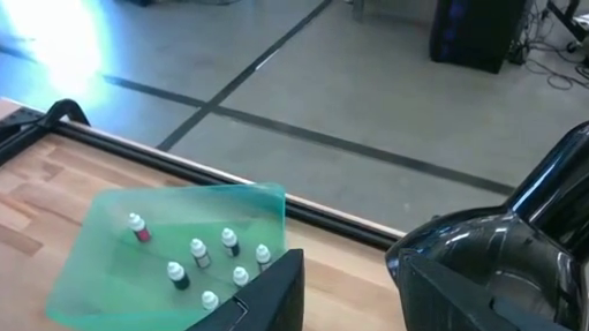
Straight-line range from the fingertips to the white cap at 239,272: 36.8 cm.
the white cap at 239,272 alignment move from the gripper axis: 11.3 cm left, 18.0 cm down.
